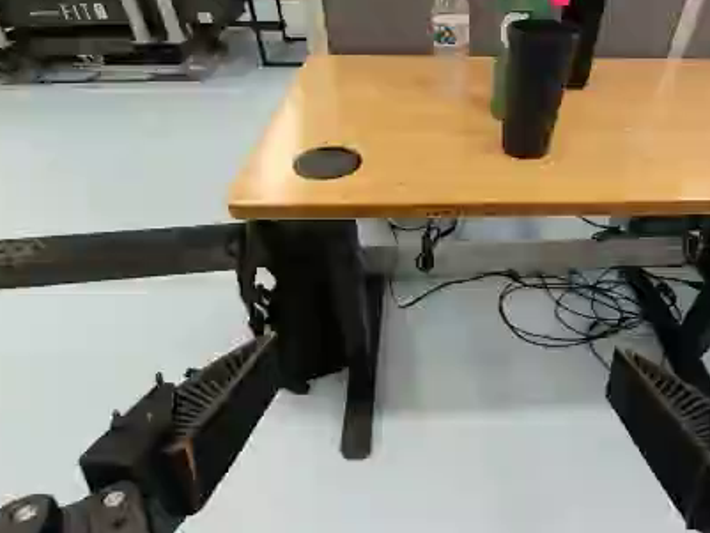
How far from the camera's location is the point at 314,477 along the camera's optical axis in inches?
39.91

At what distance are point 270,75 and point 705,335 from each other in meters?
2.98

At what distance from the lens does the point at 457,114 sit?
0.71m

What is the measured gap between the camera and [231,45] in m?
3.63

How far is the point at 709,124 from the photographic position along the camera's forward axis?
2.008ft

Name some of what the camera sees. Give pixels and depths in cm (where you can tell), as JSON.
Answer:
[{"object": "wooden table", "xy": [693, 133], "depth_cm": 59.3}, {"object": "tall black bottle", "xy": [590, 0], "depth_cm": 66.2}, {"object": "clear plastic bottle", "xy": [452, 23]}, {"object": "green bottle", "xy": [516, 7], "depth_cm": 56.5}, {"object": "black tumbler", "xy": [533, 96], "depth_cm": 51.5}]

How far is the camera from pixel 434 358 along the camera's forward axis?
119.0cm

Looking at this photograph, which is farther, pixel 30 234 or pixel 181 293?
pixel 30 234

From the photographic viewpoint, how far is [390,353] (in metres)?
1.23

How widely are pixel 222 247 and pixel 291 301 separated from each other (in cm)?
66.6

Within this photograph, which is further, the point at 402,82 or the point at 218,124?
the point at 218,124

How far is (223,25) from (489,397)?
2.90 m

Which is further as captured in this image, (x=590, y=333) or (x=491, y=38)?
(x=590, y=333)

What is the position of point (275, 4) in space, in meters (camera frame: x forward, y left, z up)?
(3.731, 0.660, 2.235)

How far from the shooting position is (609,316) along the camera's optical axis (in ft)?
3.89

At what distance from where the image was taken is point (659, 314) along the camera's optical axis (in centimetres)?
109.0

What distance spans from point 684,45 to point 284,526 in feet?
4.73

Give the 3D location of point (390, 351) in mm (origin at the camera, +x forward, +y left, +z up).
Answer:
(1232, -105, -245)
